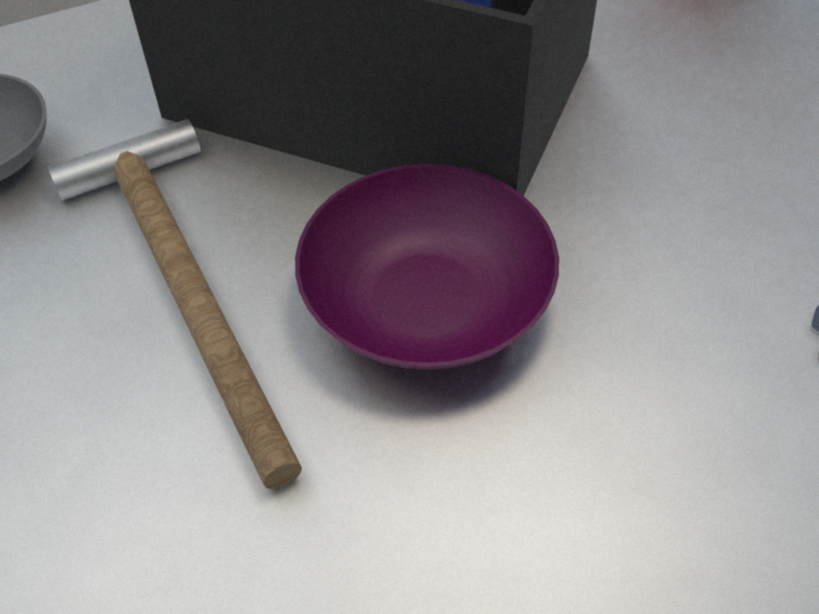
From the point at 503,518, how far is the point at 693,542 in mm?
111

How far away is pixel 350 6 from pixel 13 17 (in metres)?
0.72

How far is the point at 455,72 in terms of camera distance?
2.136 feet

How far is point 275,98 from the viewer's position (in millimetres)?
737

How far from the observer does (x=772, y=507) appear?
59.0 cm

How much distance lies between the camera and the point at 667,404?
635mm

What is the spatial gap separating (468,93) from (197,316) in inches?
9.13

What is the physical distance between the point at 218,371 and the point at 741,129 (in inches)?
17.86

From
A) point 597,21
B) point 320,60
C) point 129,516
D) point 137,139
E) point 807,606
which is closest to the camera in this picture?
point 807,606

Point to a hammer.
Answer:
(186, 284)

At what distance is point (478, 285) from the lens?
0.69 m

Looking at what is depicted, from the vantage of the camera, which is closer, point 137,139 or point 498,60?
point 498,60

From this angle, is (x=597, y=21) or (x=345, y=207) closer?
(x=345, y=207)

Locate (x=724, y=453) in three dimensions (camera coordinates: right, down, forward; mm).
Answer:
(194, 90, 613)

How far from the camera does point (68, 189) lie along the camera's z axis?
73.7cm

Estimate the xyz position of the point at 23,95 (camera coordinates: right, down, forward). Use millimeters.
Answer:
(-305, -167, 786)

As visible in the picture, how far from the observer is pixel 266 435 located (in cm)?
59.6

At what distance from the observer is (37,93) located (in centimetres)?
77.2
